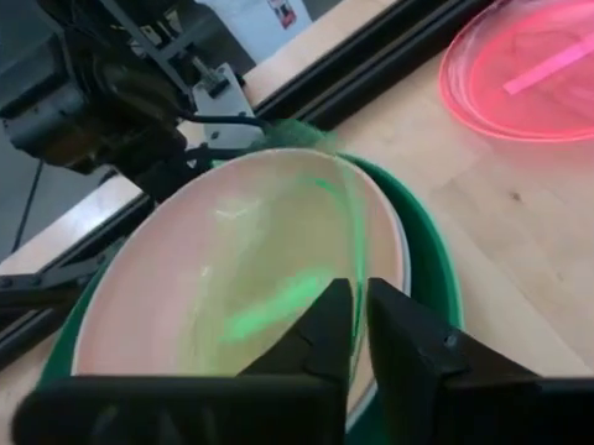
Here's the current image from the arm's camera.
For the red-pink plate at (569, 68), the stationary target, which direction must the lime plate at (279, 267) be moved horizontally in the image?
Right

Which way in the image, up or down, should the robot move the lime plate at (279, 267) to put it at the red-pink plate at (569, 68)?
Up

